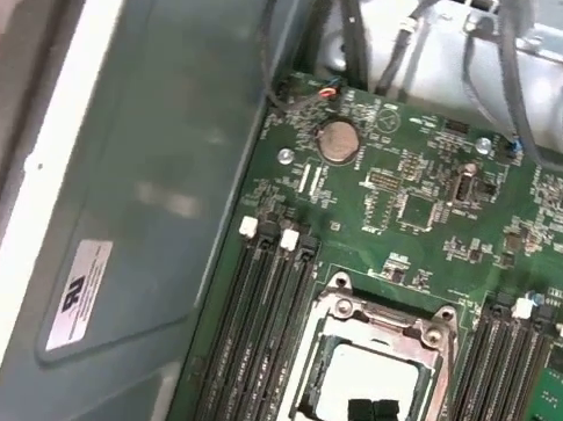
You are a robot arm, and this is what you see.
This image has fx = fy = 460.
After mirroring the image left-to-right, which would appear higher, the cpu or the coin battery at x=339, y=138? -> The coin battery
To bring the cpu to the middle of the view, should the image content be dragged right or left? -> Left
